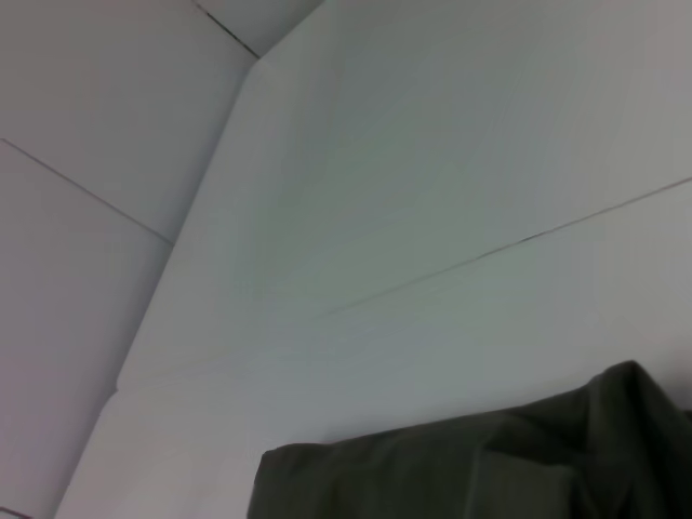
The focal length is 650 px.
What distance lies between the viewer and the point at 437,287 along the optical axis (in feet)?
1.40

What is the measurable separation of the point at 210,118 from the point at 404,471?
0.81 meters

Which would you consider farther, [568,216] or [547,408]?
[568,216]

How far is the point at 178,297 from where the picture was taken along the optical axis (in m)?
0.79

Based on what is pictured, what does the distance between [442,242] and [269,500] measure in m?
0.20

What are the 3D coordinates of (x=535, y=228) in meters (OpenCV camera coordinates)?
(0.108, -0.020, 0.387)

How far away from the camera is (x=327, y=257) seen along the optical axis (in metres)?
0.56

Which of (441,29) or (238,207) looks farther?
(238,207)

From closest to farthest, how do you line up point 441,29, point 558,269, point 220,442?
point 558,269, point 220,442, point 441,29

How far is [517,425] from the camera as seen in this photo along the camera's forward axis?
281 mm

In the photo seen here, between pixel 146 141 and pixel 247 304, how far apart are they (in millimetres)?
431

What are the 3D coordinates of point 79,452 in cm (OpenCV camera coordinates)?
(-31.9, 22.3, 77.5)

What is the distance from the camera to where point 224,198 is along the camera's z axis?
86.0cm

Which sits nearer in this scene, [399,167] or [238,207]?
[399,167]

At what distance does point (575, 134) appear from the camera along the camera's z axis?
0.40 meters

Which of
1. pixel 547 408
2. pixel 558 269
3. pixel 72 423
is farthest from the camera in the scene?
pixel 72 423

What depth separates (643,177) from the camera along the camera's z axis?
347 mm

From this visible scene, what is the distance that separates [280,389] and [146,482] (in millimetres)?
185

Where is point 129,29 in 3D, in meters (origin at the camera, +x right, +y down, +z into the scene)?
(-0.330, -0.346, 0.982)

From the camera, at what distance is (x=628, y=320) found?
11.99 inches

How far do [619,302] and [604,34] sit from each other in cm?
21.5

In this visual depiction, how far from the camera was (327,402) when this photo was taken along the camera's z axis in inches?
17.48

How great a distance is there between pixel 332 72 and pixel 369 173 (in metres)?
0.27
